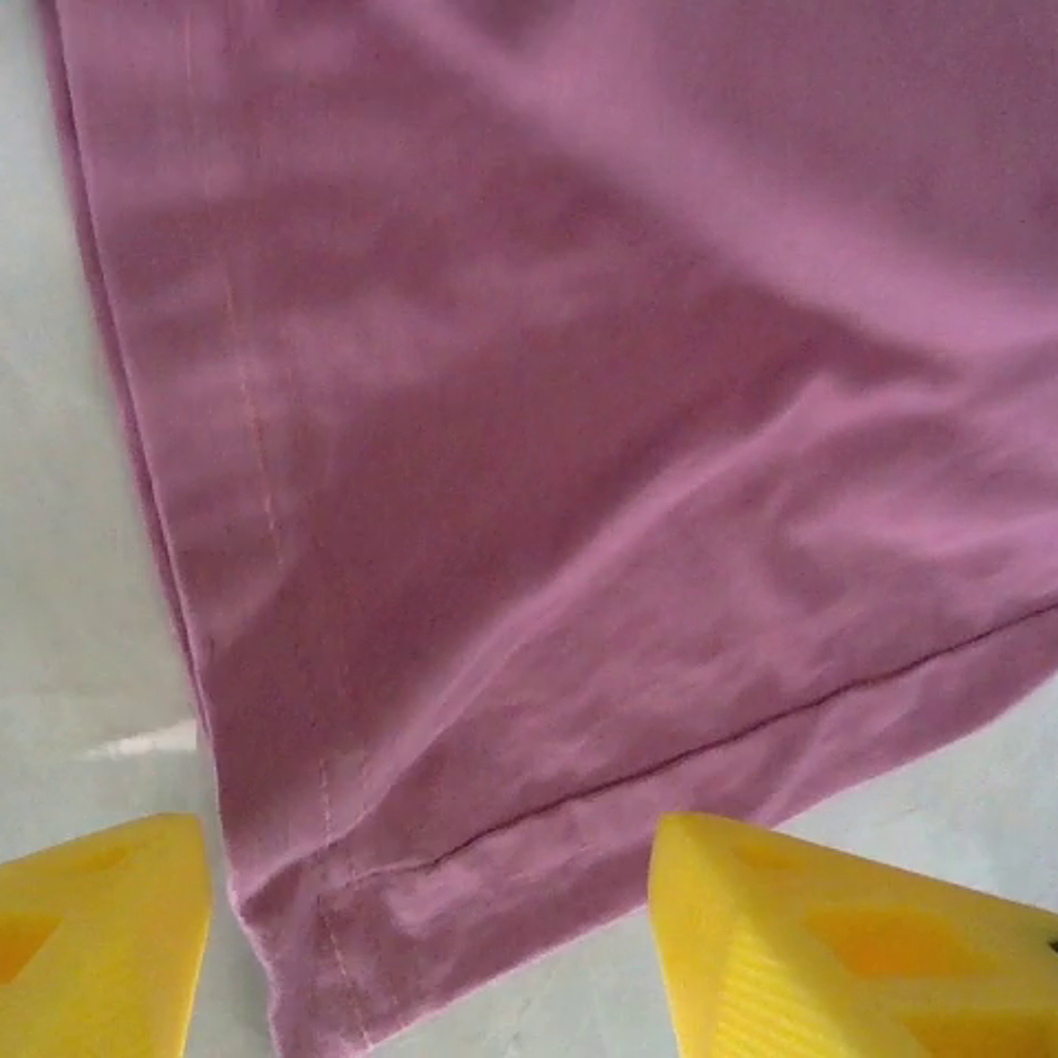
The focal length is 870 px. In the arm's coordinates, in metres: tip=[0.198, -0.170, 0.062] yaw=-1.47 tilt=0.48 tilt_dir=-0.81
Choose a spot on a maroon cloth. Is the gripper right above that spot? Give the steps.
Maroon cloth: at (627, 384)
Going straight down, the gripper lands at: (316, 717)
Error right in the image ≈ 0.052 m
Error up in the image ≈ 0.050 m
Image right, in the arm's axes = (cos(yaw), sin(yaw)) = (cos(-1.47), sin(-1.47)) = (0.101, -0.995)
Image up, in the arm's axes = (-sin(yaw), cos(yaw)) = (0.995, 0.101)
Move = error right × image right + error up × image up = 0.052 × (0.101, -0.995) + 0.050 × (0.995, 0.101) = (0.055, -0.047) m
Target = tip + move = (0.198, -0.170) + (0.055, -0.047) = (0.253, -0.217) m
Distance to move = √(0.055² + (-0.047)²) = 0.072 m
Lined up (within 0.02 m)? 0.072 ≥ 0.02, so no
